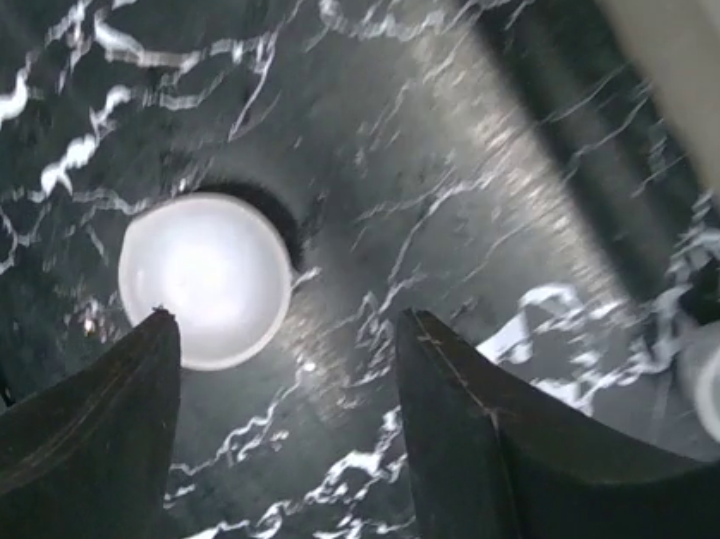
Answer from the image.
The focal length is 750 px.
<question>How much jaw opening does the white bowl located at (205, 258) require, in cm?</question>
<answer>6.5 centimetres</answer>
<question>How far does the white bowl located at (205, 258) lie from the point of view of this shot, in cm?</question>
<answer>28.1 centimetres</answer>
